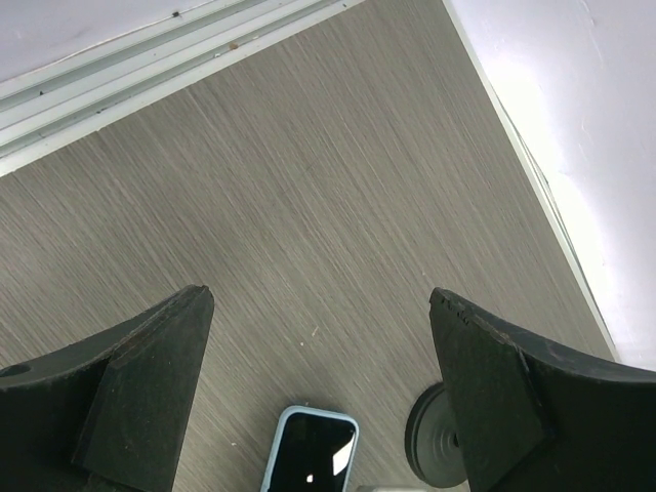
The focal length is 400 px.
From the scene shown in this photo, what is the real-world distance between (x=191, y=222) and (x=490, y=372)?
28.7 centimetres

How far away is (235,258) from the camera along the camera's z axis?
1.147 ft

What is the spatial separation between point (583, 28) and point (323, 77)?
0.295 meters

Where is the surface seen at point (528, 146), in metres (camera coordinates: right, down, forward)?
(0.280, -0.144, 0.562)

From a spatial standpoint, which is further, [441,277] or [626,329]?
[626,329]

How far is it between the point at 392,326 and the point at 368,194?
0.141 m

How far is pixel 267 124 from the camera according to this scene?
1.213ft

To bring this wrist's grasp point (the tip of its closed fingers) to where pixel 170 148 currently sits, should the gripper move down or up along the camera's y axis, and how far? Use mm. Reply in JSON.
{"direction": "up", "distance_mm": 101}

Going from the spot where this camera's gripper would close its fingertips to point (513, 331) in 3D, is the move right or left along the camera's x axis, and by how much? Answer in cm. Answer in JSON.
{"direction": "right", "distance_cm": 4.9}

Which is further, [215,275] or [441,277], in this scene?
[441,277]

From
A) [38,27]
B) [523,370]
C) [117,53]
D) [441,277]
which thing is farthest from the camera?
[441,277]

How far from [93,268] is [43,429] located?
273 millimetres

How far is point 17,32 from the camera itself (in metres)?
0.277

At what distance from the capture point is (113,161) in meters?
0.308

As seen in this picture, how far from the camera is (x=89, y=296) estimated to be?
0.296 meters

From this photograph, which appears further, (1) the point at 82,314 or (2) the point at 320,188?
(2) the point at 320,188

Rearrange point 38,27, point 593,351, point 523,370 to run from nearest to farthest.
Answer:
point 523,370 → point 38,27 → point 593,351

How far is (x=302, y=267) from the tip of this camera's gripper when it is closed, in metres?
0.231

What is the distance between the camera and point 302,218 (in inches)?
15.04

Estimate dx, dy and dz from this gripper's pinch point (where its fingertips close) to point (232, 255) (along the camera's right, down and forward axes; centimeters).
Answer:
(-8.0, -1.2, 19.9)

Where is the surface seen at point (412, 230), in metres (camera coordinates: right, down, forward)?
(0.092, -0.020, 0.444)

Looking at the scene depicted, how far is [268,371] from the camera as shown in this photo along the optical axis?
0.358 meters

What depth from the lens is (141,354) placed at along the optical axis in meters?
0.092

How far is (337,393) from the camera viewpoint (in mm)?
389

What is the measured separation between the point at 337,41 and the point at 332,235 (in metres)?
0.200

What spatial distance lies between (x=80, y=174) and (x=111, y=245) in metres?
0.057

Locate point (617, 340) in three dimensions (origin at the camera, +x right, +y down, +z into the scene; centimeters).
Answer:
(47.0, 15.0, 64.7)
